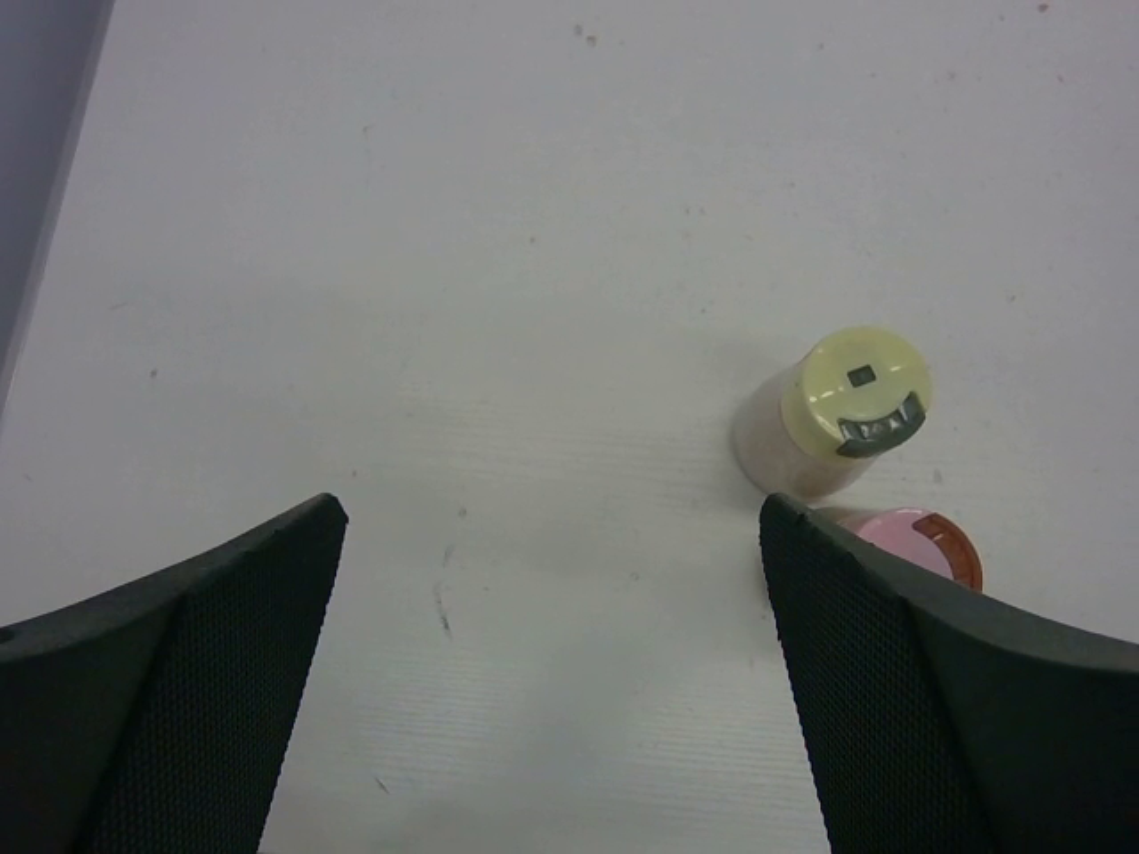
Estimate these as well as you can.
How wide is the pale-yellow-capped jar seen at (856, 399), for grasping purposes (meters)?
I'd put it at 0.045 metres.
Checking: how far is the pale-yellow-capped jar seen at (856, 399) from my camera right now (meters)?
0.250 metres, roughly.
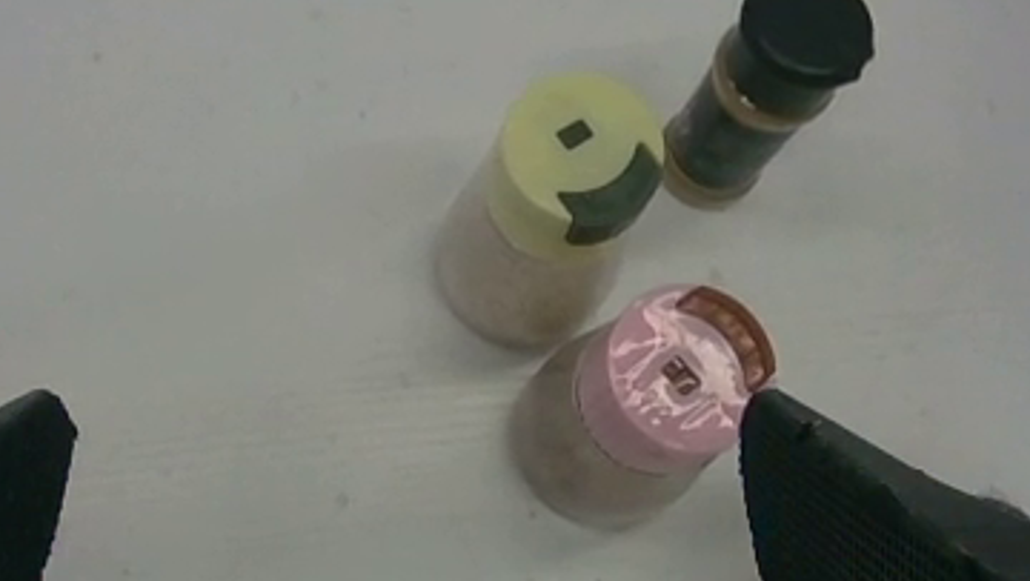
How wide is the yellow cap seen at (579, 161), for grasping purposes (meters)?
I'd put it at 0.046 metres.
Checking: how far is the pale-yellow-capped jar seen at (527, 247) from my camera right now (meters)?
0.326 metres, roughly.
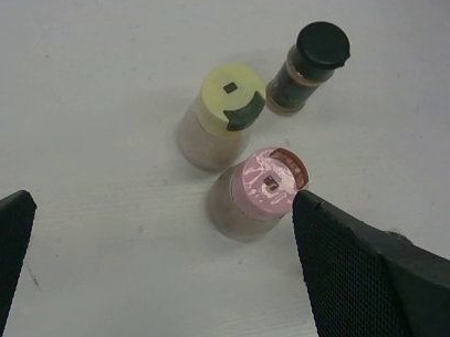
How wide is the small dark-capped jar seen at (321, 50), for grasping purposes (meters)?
I'd put it at 0.036 metres.
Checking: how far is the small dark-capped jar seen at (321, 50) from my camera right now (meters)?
0.323 metres, roughly.
